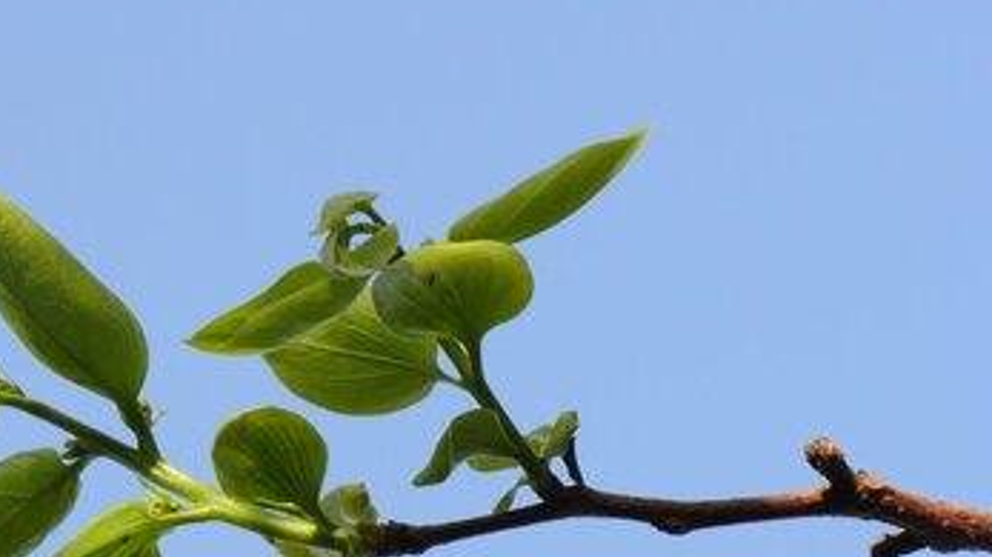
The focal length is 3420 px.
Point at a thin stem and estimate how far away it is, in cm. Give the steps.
Pixel: (510, 429)
Edges: (467, 349), (550, 498)
Apparent size = sqrt((550 - 467)**2 + (498 - 349)**2) = 171 px
Real size ~ 2.9 cm
Depth = focal length * real size / apparent size = 3420 * 2.9 / 171 = 58.0 cm
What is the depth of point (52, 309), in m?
0.596
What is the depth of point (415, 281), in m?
0.585
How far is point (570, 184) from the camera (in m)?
0.592
